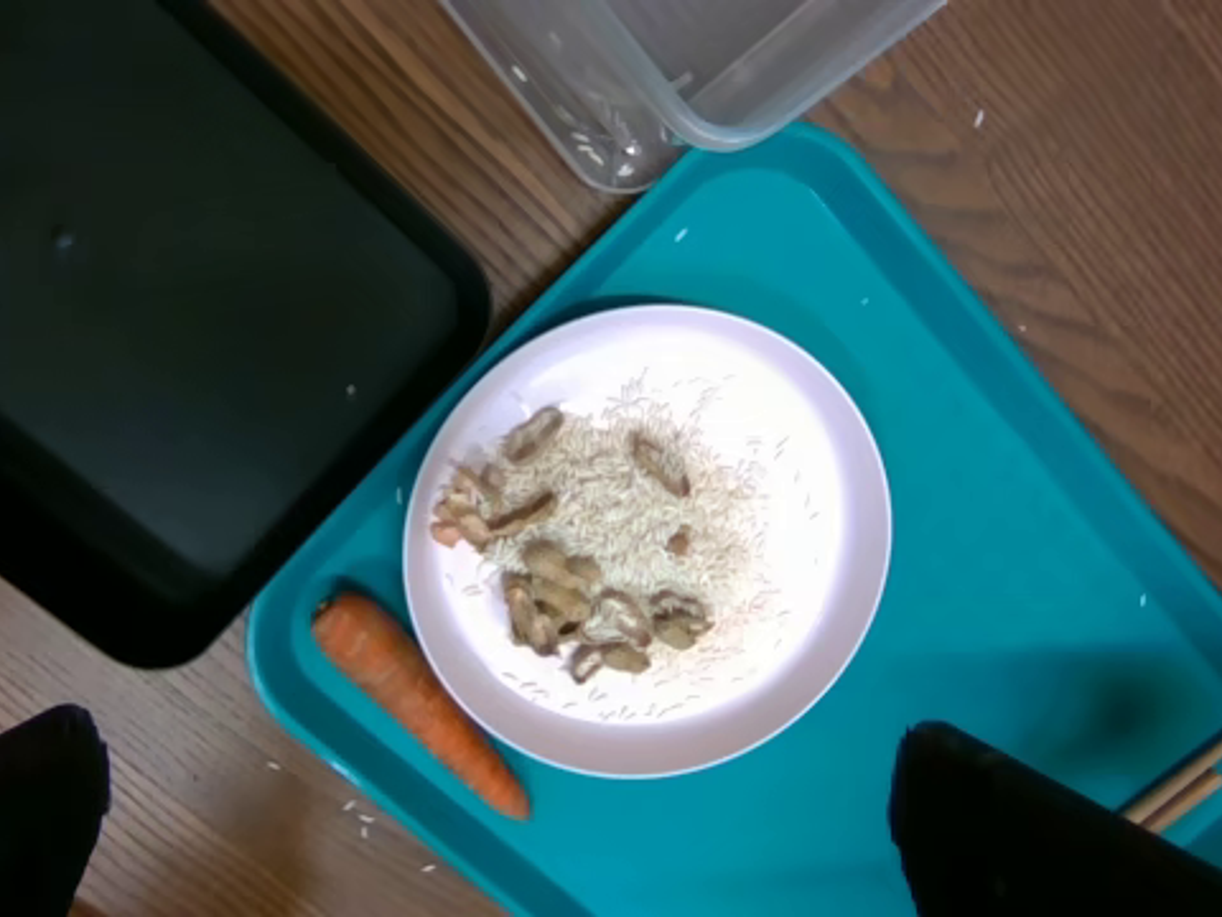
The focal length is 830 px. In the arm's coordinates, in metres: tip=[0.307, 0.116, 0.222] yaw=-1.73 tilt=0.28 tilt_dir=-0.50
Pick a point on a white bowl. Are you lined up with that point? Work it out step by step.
White bowl: at (614, 727)
Going straight down, the gripper lands at: (444, 441)
Offset right in the image ≈ 0.070 m
Offset up in the image ≈ -0.121 m
Image right, in the arm's axes = (cos(yaw), sin(yaw)) = (cos(-1.73), sin(-1.73)) = (-0.159, -0.987)
Image up, in the arm's axes = (-sin(yaw), cos(yaw)) = (0.987, -0.159)
Move = offset right × image right + offset up × image up = 0.070 × (-0.159, -0.987) + (-0.121) × (0.987, -0.159) = (-0.131, -0.050) m
Goal = tip + move = (0.307, 0.116) + (-0.131, -0.050) = (0.176, 0.066) m
Distance to move = √((-0.131)² + (-0.050)²) = 0.140 m
Lined up (within 0.02 m)? 0.140 ≥ 0.02, so no
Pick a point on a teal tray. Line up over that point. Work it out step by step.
Teal tray: at (1062, 640)
Going straight down, the gripper lands at: (444, 441)
Offset right in the image ≈ 0.268 m
Offset up in the image ≈ -0.092 m
Image right, in the arm's axes = (cos(yaw), sin(yaw)) = (cos(-1.73), sin(-1.73)) = (-0.159, -0.987)
Image up, in the arm's axes = (-sin(yaw), cos(yaw)) = (0.987, -0.159)
Move = offset right × image right + offset up × image up = 0.268 × (-0.159, -0.987) + (-0.092) × (0.987, -0.159) = (-0.133, -0.250) m
Goal = tip + move = (0.307, 0.116) + (-0.133, -0.250) = (0.174, -0.134) m
Distance to move = √((-0.133)² + (-0.250)²) = 0.283 m
Lined up to begin with (within 0.02 m)? 0.283 ≥ 0.02, so no
